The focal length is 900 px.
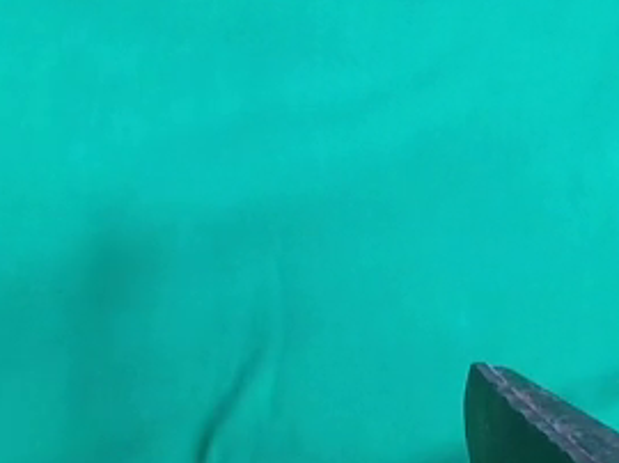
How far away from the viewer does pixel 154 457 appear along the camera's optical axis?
246mm

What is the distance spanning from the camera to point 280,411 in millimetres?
262

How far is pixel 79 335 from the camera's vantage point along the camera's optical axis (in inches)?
9.57

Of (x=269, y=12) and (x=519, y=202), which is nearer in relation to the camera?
(x=269, y=12)

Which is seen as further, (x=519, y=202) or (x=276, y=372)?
(x=519, y=202)

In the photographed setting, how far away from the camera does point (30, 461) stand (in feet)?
0.77

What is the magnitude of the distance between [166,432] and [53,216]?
6.8 centimetres

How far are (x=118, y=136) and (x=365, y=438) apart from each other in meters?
0.12

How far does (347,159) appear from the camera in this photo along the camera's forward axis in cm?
28.1

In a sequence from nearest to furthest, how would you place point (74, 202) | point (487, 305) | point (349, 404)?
point (74, 202), point (349, 404), point (487, 305)

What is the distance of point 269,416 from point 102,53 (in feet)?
0.38

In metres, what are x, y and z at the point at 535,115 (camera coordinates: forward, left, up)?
(0.309, -0.075, 0.038)

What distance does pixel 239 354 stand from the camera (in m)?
0.26

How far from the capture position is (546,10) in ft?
1.04

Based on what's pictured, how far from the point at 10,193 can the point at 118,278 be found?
3.7 centimetres

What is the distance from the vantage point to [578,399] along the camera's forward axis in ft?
0.99

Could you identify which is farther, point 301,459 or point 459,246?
point 459,246

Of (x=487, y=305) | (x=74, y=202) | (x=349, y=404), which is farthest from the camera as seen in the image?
(x=487, y=305)

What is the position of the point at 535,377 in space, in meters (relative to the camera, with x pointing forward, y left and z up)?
(0.295, -0.073, -0.048)

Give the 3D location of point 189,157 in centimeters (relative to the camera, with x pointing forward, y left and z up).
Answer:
(26.2, 3.5, 2.1)

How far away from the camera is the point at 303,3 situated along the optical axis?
0.28m

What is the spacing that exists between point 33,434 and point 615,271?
0.653 ft

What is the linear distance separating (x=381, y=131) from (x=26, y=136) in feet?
0.36
